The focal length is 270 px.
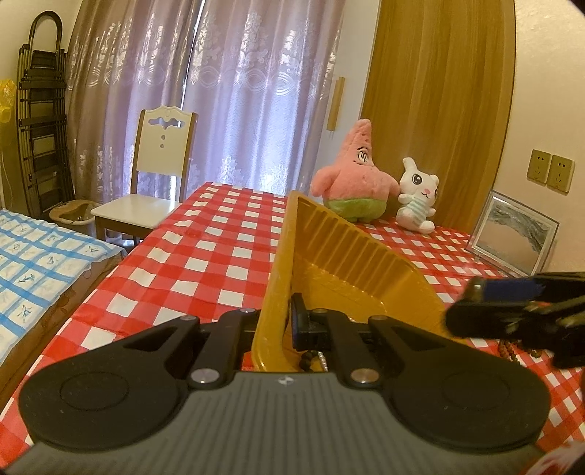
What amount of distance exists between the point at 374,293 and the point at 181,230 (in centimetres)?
30.5

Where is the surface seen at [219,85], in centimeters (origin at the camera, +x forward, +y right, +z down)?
(135.3, -37.9, -82.4)

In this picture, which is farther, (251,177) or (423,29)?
(251,177)

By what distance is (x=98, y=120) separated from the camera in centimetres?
138.6

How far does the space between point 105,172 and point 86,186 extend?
0.260 meters

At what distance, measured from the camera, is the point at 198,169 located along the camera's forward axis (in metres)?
1.512

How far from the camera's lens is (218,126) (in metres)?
1.434

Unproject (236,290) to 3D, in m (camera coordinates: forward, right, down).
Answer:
(0.315, -0.059, 0.069)

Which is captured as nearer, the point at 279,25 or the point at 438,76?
the point at 438,76

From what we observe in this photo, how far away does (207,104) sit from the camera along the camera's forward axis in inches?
54.55

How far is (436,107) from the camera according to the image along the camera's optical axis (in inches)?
24.25

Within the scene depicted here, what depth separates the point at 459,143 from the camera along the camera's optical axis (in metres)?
0.651

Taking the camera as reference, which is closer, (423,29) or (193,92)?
(423,29)

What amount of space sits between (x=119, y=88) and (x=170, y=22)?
52.4 cm

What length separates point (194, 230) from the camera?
42.4cm

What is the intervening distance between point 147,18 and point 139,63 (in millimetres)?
315

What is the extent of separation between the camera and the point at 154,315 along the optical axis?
240 mm
